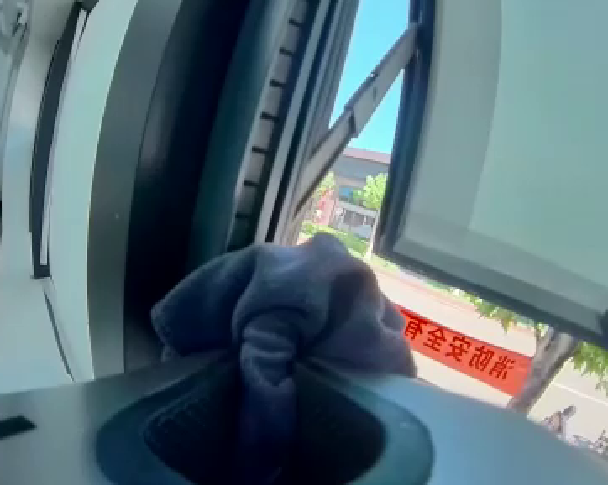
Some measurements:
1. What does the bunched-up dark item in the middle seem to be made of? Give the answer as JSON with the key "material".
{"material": "fabric"}
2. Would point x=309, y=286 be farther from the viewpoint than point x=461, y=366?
Nope
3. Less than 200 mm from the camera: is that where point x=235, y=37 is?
Yep
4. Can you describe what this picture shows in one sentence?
A gripper is holding a bunched-up dark bluish-grey cloth near a window, with a street, trees and a red banner visible outside.
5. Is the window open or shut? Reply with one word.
Open
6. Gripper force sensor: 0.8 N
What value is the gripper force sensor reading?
The gripper force sensor reads 0.8 N.
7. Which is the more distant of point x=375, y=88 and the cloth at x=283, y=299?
point x=375, y=88
